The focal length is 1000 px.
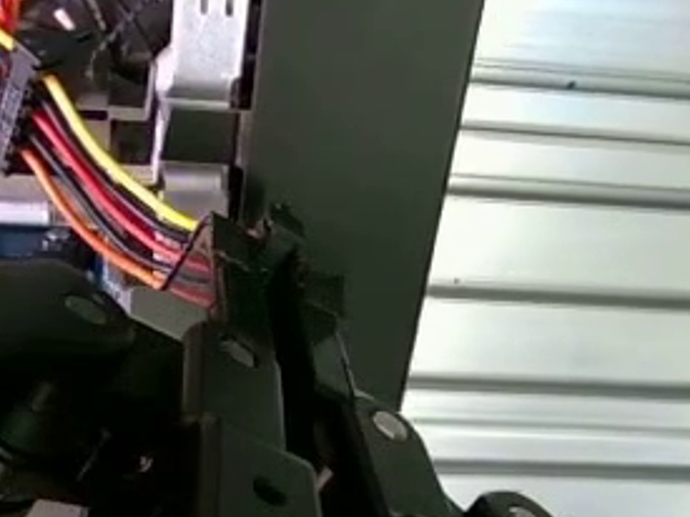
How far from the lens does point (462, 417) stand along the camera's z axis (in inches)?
16.19

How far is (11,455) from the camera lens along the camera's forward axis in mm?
103

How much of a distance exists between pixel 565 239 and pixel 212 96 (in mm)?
243

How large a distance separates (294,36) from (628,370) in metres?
0.293

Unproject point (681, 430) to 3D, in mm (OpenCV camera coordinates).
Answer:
(139, 73, 436)

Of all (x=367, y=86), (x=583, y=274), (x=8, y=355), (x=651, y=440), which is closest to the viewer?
(x=8, y=355)

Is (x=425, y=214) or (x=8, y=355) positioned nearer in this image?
(x=8, y=355)

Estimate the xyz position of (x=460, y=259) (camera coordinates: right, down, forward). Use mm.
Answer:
(42, 1, 384)

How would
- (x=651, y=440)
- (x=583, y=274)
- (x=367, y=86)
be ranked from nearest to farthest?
(x=367, y=86)
(x=583, y=274)
(x=651, y=440)

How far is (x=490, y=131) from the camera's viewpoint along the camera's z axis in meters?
0.367

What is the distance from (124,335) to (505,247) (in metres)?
0.286

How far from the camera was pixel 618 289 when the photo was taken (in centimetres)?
40.2

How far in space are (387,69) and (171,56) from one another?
0.119 ft

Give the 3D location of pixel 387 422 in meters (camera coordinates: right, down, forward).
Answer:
(0.005, 0.021, 0.127)

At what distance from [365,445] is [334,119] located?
6.9 cm

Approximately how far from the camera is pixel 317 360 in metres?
0.135

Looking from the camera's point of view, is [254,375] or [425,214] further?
[425,214]

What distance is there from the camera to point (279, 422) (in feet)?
0.355

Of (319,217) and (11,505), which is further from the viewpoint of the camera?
(319,217)

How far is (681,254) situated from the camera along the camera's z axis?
0.402m

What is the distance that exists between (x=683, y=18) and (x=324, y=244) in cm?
23.2

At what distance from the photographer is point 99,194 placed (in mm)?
172

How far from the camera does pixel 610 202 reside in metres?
0.387
